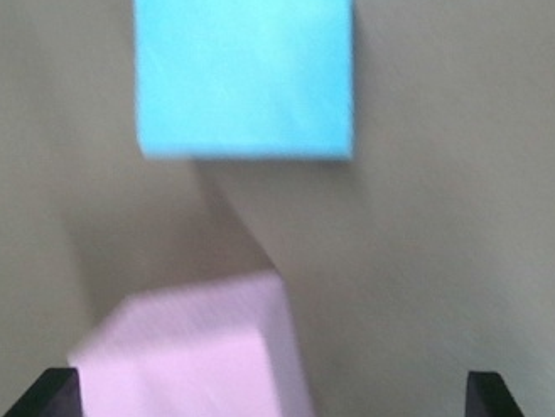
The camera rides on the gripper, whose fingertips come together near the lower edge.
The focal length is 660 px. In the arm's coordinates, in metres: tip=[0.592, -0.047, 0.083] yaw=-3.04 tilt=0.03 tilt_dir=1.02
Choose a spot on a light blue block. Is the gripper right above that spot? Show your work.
Light blue block: at (243, 14)
Going straight down, the gripper lands at: (285, 335)
Offset right in the picture ≈ -0.008 m
Offset up in the picture ≈ 0.100 m
Picture right, in the arm's axes = (cos(yaw), sin(yaw)) = (cos(-3.04), sin(-3.04)) = (-0.995, -0.101)
Picture up, in the arm's axes = (-sin(yaw), cos(yaw)) = (0.101, -0.995)
Move = offset right × picture right + offset up × picture up = -0.008 × (-0.995, -0.101) + 0.100 × (0.101, -0.995) = (0.018, -0.099) m
New position = tip + move = (0.592, -0.047) + (0.018, -0.099) = (0.610, -0.146) m
Length of the move = √(0.018² + (-0.099)²) = 0.101 m
Lined up (within 0.02 m)? 0.101 ≥ 0.02, so no
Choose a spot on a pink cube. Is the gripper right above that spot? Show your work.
Pink cube: at (198, 406)
Going straight down, the gripper lands at: (285, 335)
Offset right in the picture ≈ -0.025 m
Offset up in the picture ≈ -0.015 m
Picture right, in the arm's axes = (cos(yaw), sin(yaw)) = (cos(-3.04), sin(-3.04)) = (-0.995, -0.101)
Picture up, in the arm's axes = (-sin(yaw), cos(yaw)) = (0.101, -0.995)
Move = offset right × picture right + offset up × picture up = -0.025 × (-0.995, -0.101) + (-0.015) × (0.101, -0.995) = (0.023, 0.017) m
New position = tip + move = (0.592, -0.047) + (0.023, 0.017) = (0.615, -0.030) m
Length of the move = √(0.023² + 0.017²) = 0.029 m
Lined up (within 0.02 m)? 0.029 ≥ 0.02, so no
